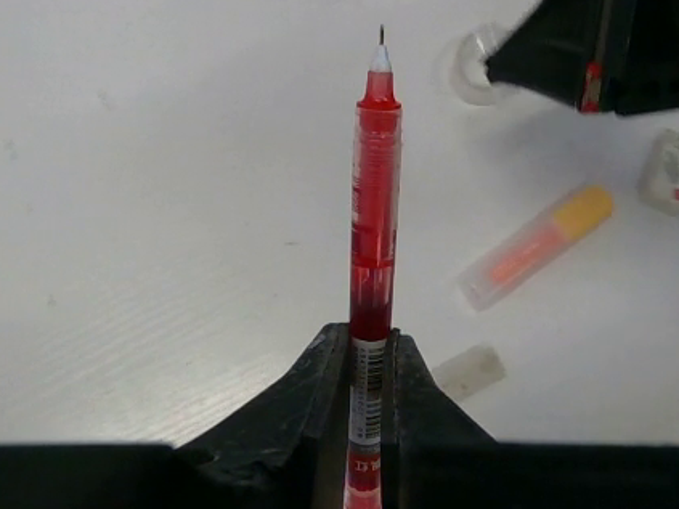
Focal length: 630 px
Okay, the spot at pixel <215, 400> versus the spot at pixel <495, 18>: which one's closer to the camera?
The spot at pixel <215, 400>

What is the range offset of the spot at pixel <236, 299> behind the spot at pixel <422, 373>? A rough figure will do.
27 cm

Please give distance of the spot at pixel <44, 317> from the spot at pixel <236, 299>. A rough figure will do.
11 cm

